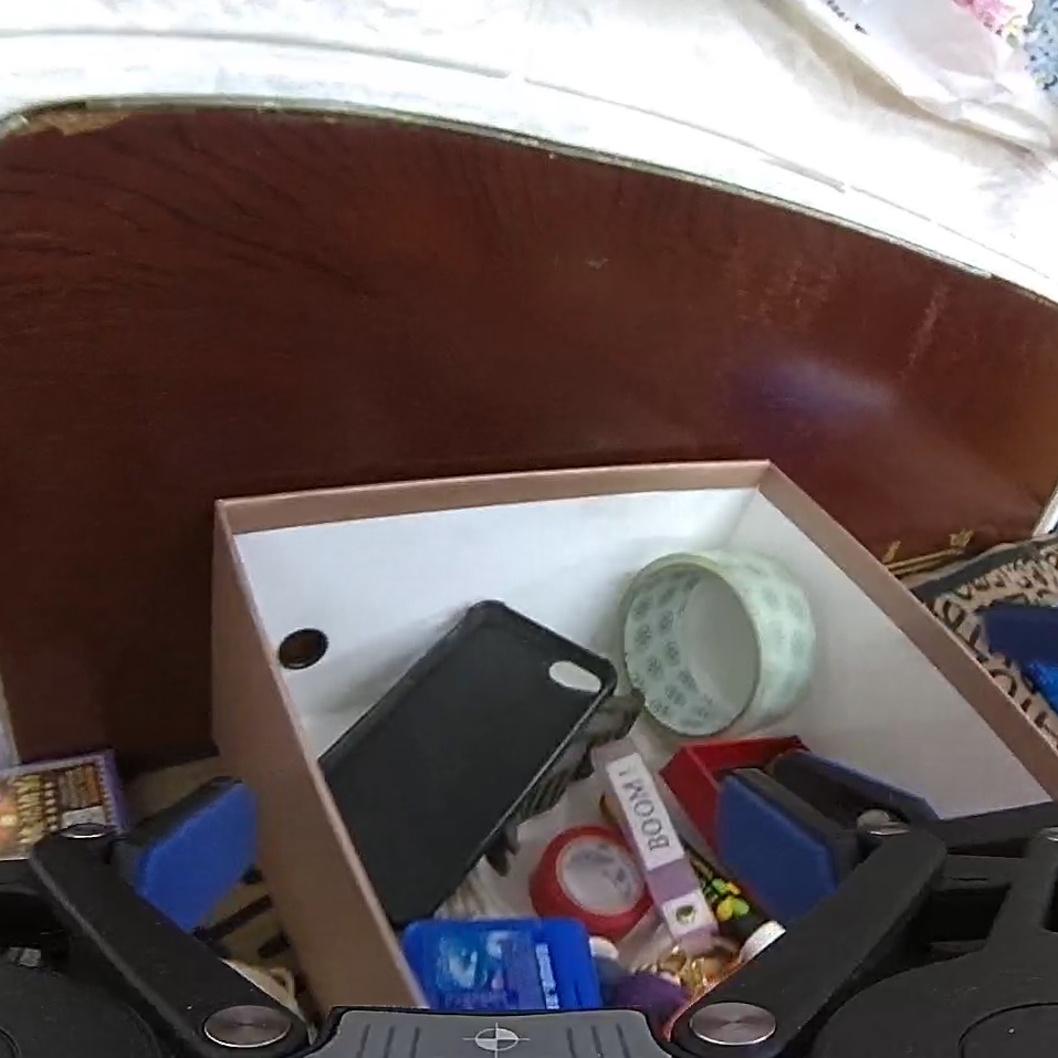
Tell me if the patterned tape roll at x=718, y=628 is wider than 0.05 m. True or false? True
